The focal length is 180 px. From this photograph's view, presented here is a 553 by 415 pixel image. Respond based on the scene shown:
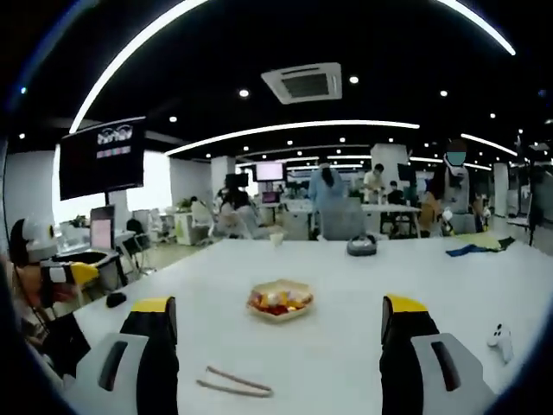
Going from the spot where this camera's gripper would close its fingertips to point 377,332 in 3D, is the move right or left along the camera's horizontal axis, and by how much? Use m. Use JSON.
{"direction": "right", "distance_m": 0.225}

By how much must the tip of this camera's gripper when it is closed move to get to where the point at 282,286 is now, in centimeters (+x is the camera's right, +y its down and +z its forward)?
(-0.1, 19.8, 47.4)

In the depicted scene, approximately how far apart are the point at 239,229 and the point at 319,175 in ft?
4.354

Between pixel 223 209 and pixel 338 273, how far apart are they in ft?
7.479

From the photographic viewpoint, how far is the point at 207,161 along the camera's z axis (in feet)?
21.266

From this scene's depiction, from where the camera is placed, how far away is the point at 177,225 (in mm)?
3732

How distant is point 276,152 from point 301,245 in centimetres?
500.0

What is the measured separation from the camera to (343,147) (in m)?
5.275

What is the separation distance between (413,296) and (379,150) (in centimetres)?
573.5

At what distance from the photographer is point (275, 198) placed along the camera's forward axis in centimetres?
317.2

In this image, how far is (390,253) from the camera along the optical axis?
0.817 metres

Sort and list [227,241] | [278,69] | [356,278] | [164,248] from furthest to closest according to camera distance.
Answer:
[164,248] > [278,69] > [227,241] > [356,278]

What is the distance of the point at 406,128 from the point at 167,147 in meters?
6.914

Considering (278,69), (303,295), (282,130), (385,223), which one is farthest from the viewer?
(282,130)

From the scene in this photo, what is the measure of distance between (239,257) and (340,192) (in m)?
1.809

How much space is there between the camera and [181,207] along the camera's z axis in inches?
156.99

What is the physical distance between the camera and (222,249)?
1107 mm

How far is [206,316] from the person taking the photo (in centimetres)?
44.3

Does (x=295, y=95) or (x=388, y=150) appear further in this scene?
(x=388, y=150)

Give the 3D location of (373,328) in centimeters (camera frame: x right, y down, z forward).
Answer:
(23.5, 28.6, 34.8)

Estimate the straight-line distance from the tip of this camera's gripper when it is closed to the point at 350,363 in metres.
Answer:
0.307

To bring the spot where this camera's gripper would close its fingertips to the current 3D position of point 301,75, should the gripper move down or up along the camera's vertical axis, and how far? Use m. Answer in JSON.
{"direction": "up", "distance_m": 1.725}

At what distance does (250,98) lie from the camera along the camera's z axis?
2.659 metres

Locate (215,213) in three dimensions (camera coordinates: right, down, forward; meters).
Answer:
(-1.027, 0.003, 2.799)

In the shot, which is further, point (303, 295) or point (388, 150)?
point (388, 150)

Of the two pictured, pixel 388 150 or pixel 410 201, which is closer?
pixel 410 201

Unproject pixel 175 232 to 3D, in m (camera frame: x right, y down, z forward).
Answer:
(-2.449, 0.431, 3.800)
